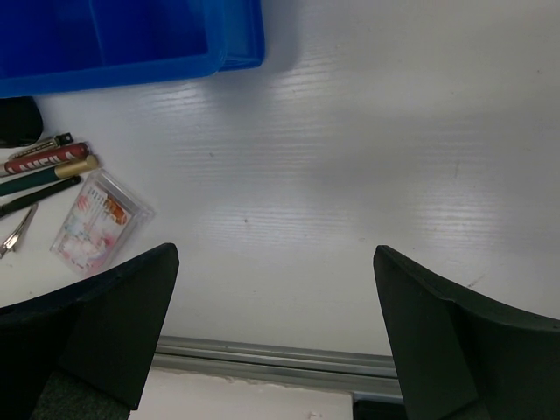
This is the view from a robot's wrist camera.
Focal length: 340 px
Operator: what's the real distance pixel [269, 266] to pixel [213, 232]
A. 12 centimetres
B. 6 centimetres
Robot: B.
Operator: What distance is pixel [120, 311] from the camera at?
A. 2 centimetres
B. 10 centimetres
C. 5 centimetres
D. 1 centimetre
Robot: B.
Operator: Pixel [218, 234] and pixel [120, 311]: distance?
A. 204 centimetres
B. 45 centimetres
C. 21 centimetres
D. 95 centimetres
Robot: C.
Operator: Can you estimate how far pixel [102, 256] is from pixel [234, 224]?
A. 3 centimetres
B. 7 centimetres
C. 14 centimetres
D. 31 centimetres
Robot: C.
Operator: Compute the depth of pixel [218, 234] in camera coordinates.
A. 31 centimetres
B. 58 centimetres
C. 207 centimetres
D. 110 centimetres
Robot: A.
Operator: For this image, determine the depth of pixel [213, 232].
A. 31 centimetres
B. 55 centimetres
C. 17 centimetres
Robot: A.
Operator: Depth of pixel [234, 224] from the viewer?
A. 30 centimetres
B. 49 centimetres
C. 19 centimetres
Robot: A.
